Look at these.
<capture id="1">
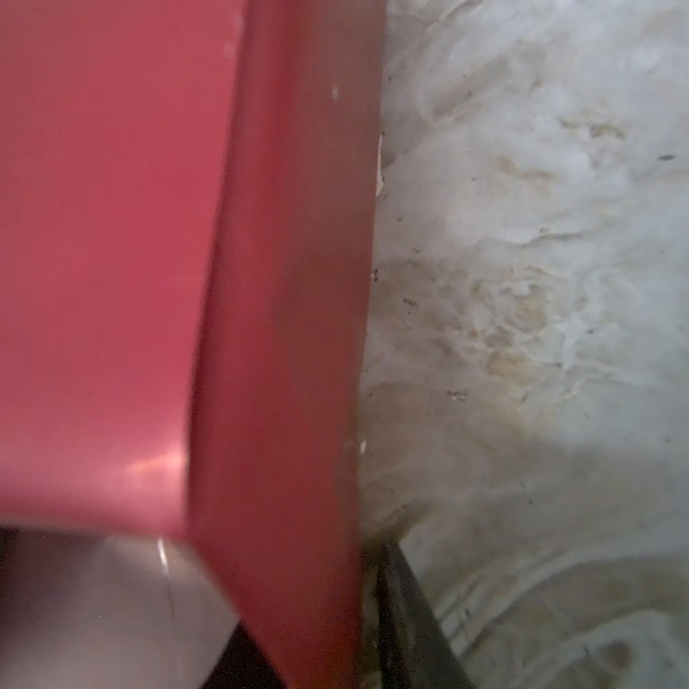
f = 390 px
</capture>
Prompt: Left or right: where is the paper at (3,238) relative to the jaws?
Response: left

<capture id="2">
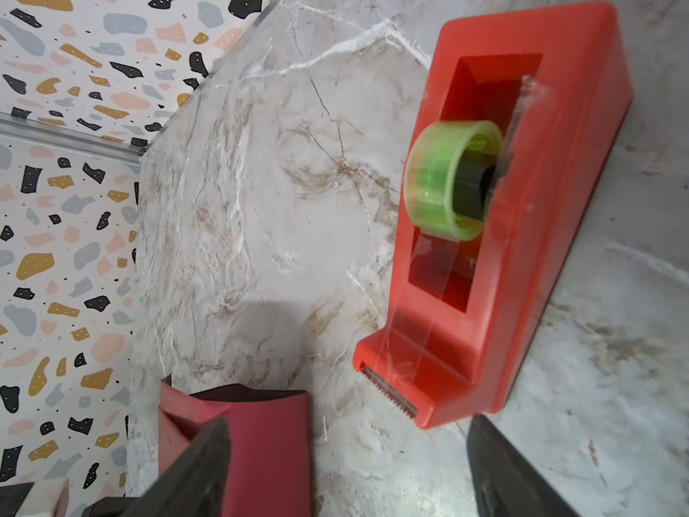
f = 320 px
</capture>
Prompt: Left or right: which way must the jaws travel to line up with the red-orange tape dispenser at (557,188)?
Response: right

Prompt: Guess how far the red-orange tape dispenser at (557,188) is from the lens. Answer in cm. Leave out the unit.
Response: 11.3

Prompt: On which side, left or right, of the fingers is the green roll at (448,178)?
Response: right

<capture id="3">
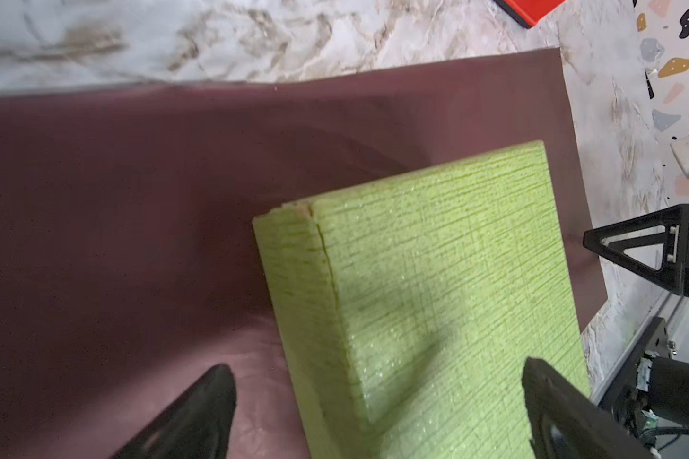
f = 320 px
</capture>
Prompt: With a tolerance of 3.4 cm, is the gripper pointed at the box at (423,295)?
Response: yes

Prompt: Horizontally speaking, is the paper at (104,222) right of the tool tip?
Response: no

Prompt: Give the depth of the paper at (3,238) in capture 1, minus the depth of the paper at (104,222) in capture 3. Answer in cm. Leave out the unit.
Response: -7.7

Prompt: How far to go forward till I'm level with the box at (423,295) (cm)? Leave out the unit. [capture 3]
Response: 2.1

